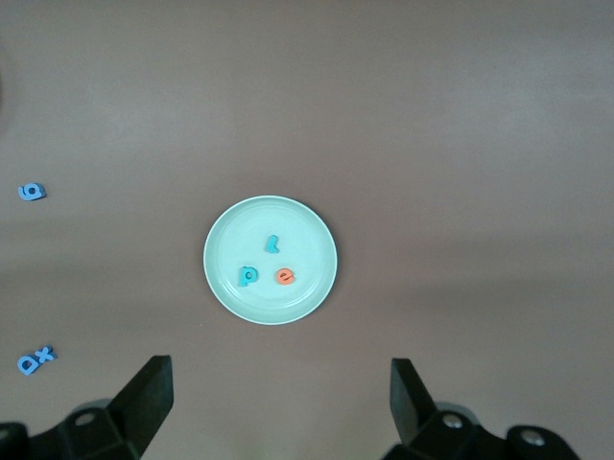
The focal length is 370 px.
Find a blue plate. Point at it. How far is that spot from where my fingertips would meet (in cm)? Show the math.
Where the fingertips would meet: pixel (285, 366), depth ≈ 16.4 cm
Blue plate: pixel (270, 256), depth ≈ 57.2 cm
Ahead = object depth − fingertip depth = 57.2 − 16.4 = 40.8 cm
Right of the fingertips ≈ -5.0 cm
Down from the fingertips ≈ -2.2 cm
Distance = √(ahead² + right² + down²) = √(40.8² + (-5.0)² + (-2.2)²) = 41.2 cm
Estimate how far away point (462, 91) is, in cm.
52.8
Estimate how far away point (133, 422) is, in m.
0.116
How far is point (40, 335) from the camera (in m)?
0.608
